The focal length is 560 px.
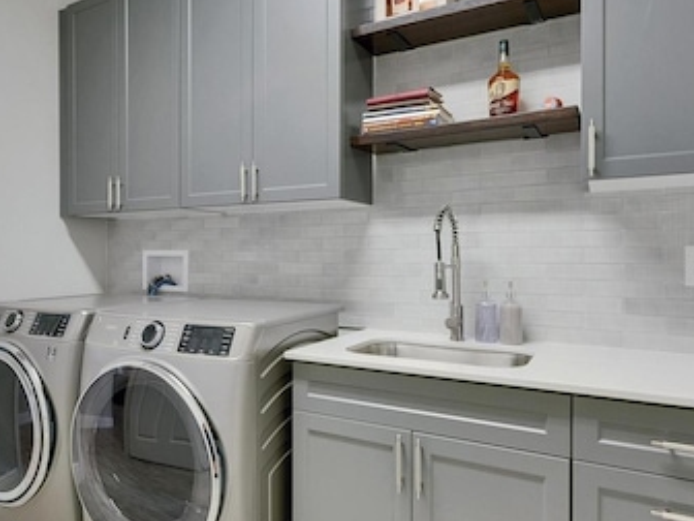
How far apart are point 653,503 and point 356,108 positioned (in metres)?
1.46

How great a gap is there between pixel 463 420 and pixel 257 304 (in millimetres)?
983

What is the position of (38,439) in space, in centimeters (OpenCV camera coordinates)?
(-111, 64, 189)

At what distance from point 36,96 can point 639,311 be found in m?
2.66

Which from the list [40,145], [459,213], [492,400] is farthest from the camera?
[40,145]

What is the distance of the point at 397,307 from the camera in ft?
7.37

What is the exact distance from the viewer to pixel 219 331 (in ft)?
5.42

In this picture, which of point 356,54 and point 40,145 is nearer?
point 356,54

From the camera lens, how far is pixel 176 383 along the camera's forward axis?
163cm

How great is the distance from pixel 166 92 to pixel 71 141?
67 centimetres

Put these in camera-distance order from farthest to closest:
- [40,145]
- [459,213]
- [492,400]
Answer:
[40,145], [459,213], [492,400]

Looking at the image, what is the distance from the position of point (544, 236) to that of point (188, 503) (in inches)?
57.1

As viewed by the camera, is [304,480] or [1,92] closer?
[304,480]

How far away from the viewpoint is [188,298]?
102 inches

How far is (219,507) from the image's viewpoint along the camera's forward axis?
1590mm

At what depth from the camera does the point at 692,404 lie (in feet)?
4.18

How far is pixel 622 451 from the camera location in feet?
4.45

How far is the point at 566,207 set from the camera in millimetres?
2001

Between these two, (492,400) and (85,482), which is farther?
(85,482)

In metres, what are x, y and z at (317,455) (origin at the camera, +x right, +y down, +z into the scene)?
(-0.10, 0.57, 1.68)

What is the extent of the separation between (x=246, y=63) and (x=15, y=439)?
5.54 ft

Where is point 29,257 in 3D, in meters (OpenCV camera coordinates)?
(-1.53, -0.02, 2.50)

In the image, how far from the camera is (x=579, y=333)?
6.54 ft
